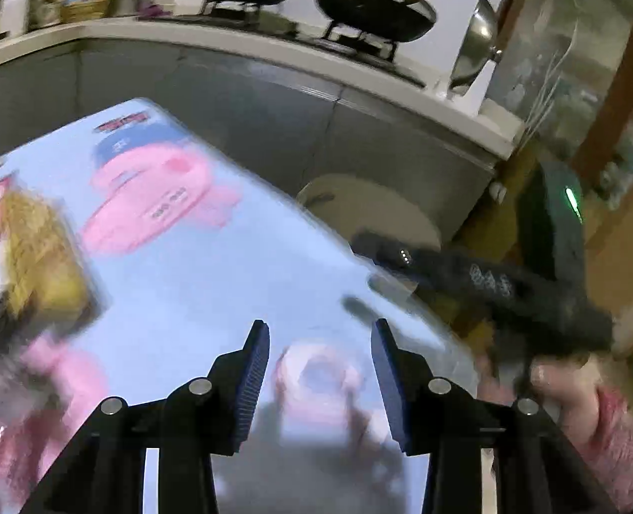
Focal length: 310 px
In this image, the depth of the point at x=366, y=226 is roughly 50 centimetres.
Of the two, the point at x=137, y=185 and the light-blue cartoon-pig tablecloth seen at x=174, y=266, the farther is the point at x=137, y=185.
Measured from the camera, the point at x=513, y=36 sits behind the point at x=145, y=311 by 39 centimetres.
The estimated depth of the point at x=441, y=104 from the camera is 50 centimetres.
From the light-blue cartoon-pig tablecloth seen at x=174, y=266 to the point at x=366, y=226 it is 34 centimetres.
The camera's distance to the point at x=275, y=29 comes out to 58 centimetres.
The point at x=372, y=71 lies at roughly 50 centimetres from the camera.
The direct distance between the point at x=372, y=71 and the point at x=145, y=311 works out to 55 centimetres.
